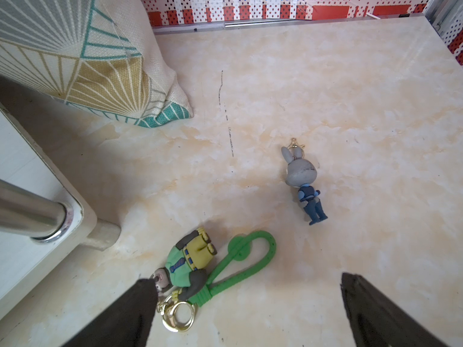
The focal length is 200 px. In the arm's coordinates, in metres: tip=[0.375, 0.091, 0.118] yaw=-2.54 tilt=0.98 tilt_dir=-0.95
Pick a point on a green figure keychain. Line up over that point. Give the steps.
Green figure keychain: pixel (192, 253)
Going straight down, the gripper lands at: (252, 297)
Offset right in the picture ≈ -0.055 m
Offset up in the picture ≈ 0.033 m
Picture right, in the arm's axes = (cos(yaw), sin(yaw)) = (cos(-2.54), sin(-2.54)) = (-0.824, -0.566)
Picture up, in the arm's axes = (-sin(yaw), cos(yaw)) = (0.566, -0.824)
Move = offset right × picture right + offset up × picture up = -0.055 × (-0.824, -0.566) + 0.033 × (0.566, -0.824) = (0.064, 0.004) m
New position = tip + move = (0.375, 0.091) + (0.064, 0.004) = (0.439, 0.095) m
Length of the move = √(0.064² + 0.004²) = 0.064 m
Already lined up (within 0.02 m)? 0.064 ≥ 0.02, so no
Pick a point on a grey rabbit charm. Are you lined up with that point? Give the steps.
Grey rabbit charm: pixel (301, 174)
Going straight down, the gripper lands at: (252, 297)
Offset right in the picture ≈ 0.052 m
Offset up in the picture ≈ 0.105 m
Picture right, in the arm's axes = (cos(yaw), sin(yaw)) = (cos(-2.54), sin(-2.54)) = (-0.824, -0.566)
Picture up, in the arm's axes = (-sin(yaw), cos(yaw)) = (0.566, -0.824)
Move = offset right × picture right + offset up × picture up = 0.052 × (-0.824, -0.566) + 0.105 × (0.566, -0.824) = (0.017, -0.116) m
New position = tip + move = (0.375, 0.091) + (0.017, -0.116) = (0.392, -0.025) m
Length of the move = √(0.017² + (-0.116)²) = 0.117 m
Lined up (within 0.02 m)? 0.117 ≥ 0.02, so no
